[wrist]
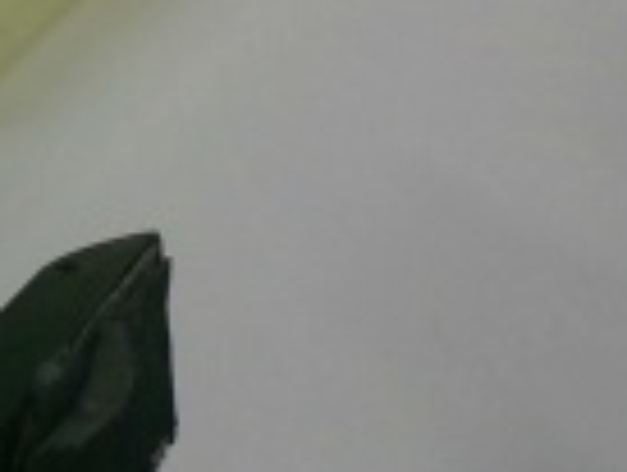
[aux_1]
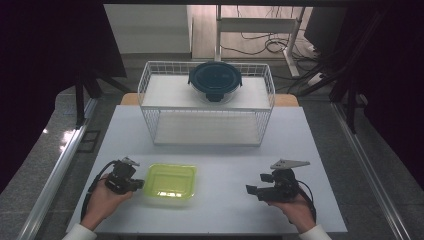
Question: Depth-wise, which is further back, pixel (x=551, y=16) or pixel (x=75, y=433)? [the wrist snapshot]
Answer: Pixel (x=551, y=16)

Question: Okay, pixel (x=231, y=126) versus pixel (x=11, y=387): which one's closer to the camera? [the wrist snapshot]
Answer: Pixel (x=11, y=387)

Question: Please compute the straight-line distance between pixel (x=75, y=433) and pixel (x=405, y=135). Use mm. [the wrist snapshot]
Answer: Around 148 mm

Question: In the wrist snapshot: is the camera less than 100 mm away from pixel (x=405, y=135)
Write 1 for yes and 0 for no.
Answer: 0

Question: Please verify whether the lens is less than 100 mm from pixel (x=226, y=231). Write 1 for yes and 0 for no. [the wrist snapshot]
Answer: 0

